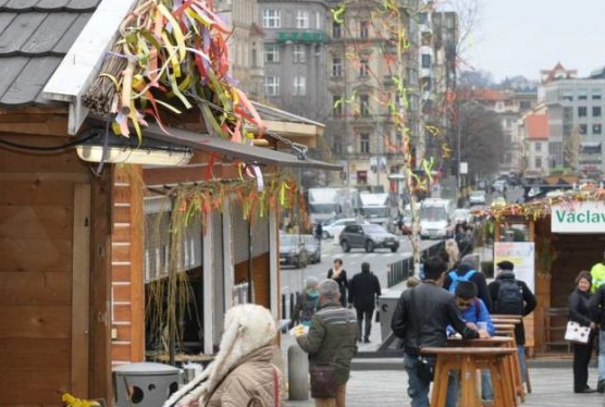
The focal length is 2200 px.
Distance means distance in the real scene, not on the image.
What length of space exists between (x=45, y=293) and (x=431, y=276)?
28.2ft

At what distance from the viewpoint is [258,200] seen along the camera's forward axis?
21.0 meters

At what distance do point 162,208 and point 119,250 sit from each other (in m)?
0.87

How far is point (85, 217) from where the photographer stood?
1015 cm

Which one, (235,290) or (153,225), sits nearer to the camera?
(153,225)

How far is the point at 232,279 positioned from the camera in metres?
21.8

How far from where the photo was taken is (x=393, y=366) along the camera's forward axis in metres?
31.8

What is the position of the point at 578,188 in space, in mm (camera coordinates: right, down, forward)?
(4050, -215, 32470)

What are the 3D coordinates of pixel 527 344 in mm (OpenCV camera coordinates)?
(3183, 1997, 31299)

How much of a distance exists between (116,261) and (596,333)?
11747mm

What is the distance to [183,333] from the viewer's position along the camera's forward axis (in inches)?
818

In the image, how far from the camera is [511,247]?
103 ft

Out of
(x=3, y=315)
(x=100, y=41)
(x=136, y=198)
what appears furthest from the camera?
(x=136, y=198)

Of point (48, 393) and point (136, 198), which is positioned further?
point (136, 198)

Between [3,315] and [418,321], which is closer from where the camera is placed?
[3,315]

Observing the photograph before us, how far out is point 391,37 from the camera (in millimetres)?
44129

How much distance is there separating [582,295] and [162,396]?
34.4ft

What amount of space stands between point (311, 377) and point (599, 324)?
8.59 metres

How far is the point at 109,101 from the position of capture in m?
8.07

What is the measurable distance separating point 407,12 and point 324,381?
26602 mm

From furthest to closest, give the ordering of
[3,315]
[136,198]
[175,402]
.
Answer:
[136,198]
[175,402]
[3,315]

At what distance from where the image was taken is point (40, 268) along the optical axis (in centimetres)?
1017

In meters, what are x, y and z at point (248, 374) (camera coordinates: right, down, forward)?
(-0.25, 0.81, 10.41)
